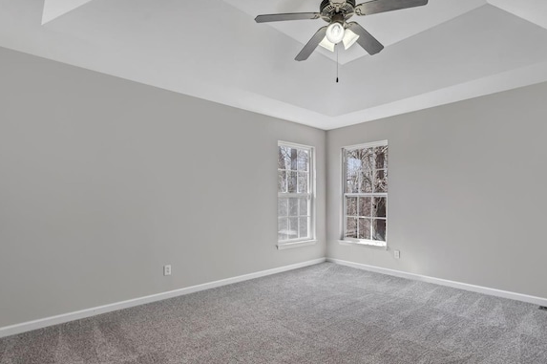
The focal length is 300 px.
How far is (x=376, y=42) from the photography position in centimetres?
245

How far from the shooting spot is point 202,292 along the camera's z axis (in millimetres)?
3703

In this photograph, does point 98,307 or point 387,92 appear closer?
point 98,307

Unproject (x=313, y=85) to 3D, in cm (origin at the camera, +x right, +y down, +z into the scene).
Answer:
(54, -127, 396)

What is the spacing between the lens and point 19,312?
2671 mm

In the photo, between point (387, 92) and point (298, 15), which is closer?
point (298, 15)

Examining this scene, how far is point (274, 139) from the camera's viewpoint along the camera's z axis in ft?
15.3

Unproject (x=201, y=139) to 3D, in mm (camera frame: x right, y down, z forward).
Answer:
(-909, -535, 3882)

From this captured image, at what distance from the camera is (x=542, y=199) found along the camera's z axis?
3.15 metres

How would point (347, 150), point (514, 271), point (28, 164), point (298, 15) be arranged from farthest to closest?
1. point (347, 150)
2. point (514, 271)
3. point (28, 164)
4. point (298, 15)

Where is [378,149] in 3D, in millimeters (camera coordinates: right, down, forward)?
(1703, -522, 4785)

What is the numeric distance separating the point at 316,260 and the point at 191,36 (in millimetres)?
3913

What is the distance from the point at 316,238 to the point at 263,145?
75.4 inches

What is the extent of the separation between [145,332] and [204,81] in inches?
99.4

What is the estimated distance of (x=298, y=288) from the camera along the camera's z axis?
12.6 ft

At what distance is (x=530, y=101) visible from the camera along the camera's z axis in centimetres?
326

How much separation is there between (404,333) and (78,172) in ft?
11.1

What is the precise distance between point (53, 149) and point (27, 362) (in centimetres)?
177

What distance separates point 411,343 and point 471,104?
299cm

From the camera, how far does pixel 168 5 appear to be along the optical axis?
2.58 metres

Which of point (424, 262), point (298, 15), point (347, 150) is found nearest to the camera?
point (298, 15)

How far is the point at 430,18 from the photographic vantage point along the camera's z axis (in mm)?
2787

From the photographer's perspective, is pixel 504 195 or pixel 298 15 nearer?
pixel 298 15
